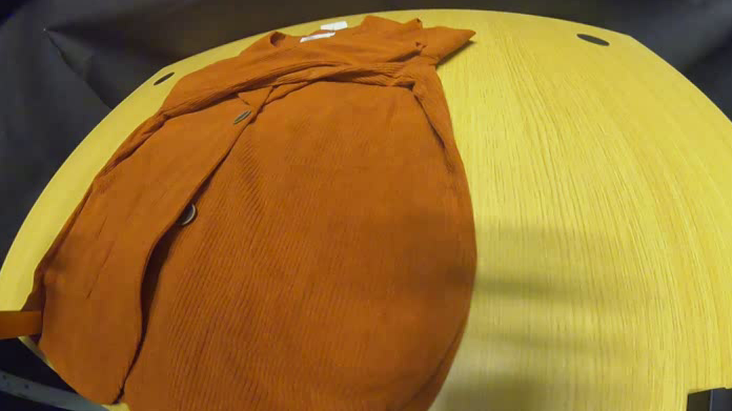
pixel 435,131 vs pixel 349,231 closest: pixel 349,231
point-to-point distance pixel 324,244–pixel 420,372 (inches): 3.7
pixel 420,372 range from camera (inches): 5.1
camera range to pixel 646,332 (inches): 4.5
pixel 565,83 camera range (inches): 11.2
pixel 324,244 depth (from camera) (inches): 7.4
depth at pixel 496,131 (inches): 9.4
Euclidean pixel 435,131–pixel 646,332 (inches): 8.0
